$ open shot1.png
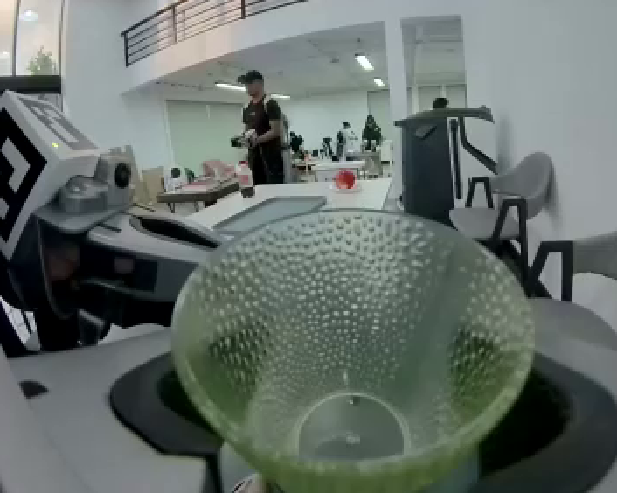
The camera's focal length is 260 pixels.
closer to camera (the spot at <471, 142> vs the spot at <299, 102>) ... the spot at <471, 142>
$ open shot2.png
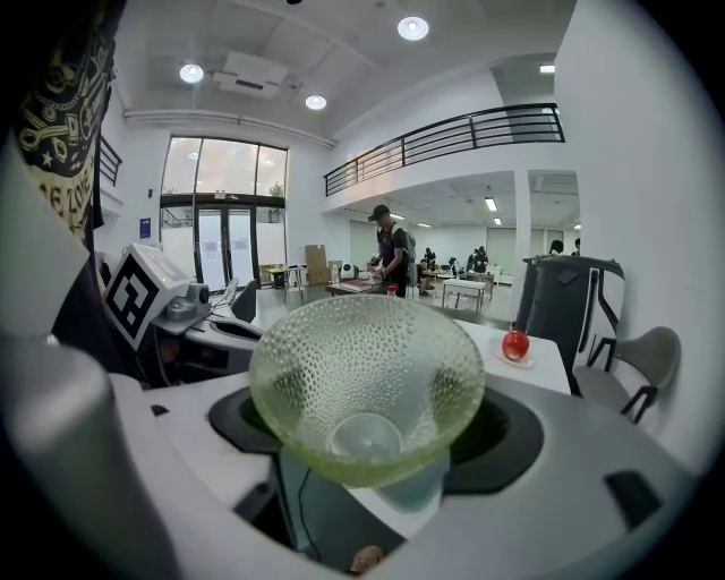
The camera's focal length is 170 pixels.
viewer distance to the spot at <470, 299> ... 291.0 centimetres
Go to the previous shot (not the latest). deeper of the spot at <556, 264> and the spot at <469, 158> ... the spot at <469, 158>
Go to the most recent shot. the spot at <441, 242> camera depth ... 584.5 centimetres
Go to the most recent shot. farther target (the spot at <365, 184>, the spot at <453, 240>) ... the spot at <453, 240>
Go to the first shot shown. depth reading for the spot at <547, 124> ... 89.7 centimetres
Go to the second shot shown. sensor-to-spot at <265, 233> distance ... 471.3 centimetres
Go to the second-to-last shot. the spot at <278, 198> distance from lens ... 100.9 centimetres
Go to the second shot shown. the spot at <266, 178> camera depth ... 430.8 centimetres
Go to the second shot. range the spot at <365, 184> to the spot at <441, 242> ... 342.4 centimetres
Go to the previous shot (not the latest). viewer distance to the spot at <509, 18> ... 98.2 centimetres
